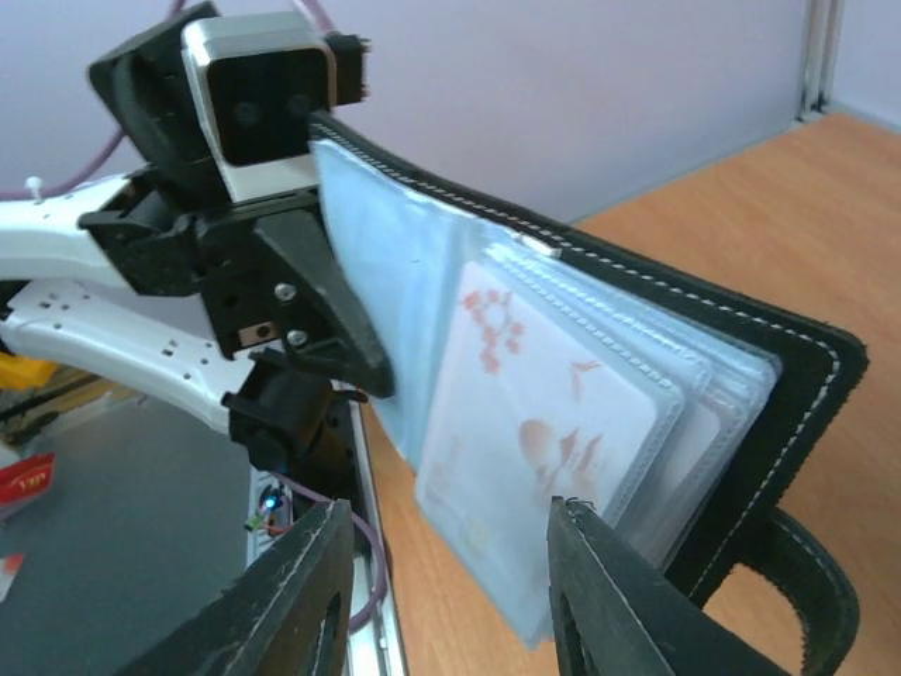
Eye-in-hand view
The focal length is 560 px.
Operator: right of the claw: the black card holder seen at x=821, y=358?
Robot: Yes
Operator: image from the wrist: is it up or down to get on the black card holder seen at x=821, y=358
Reply in plain English.
Robot: Up, in its own frame.
Operator: Project the fingertip-to-black card holder seen at x=821, y=358 vector onto the approach axis: how long is it, in centimetres? Reply in plain English.
Robot: Around 0.9 centimetres to go.
